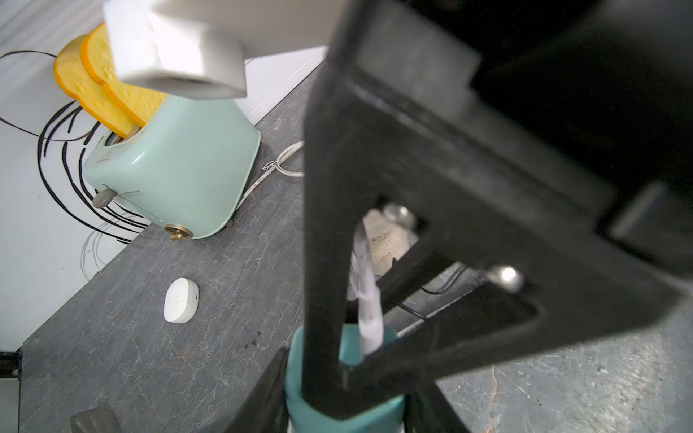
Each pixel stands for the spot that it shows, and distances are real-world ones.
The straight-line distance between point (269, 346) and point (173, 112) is 312 millimetres.
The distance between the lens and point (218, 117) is 384 millimetres.
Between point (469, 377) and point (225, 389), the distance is 277 millimetres.
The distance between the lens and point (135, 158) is 291 millimetres.
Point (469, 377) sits 229 millimetres from the camera.
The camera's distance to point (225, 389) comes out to 295 millimetres.
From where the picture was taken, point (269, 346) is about 303 millimetres away.
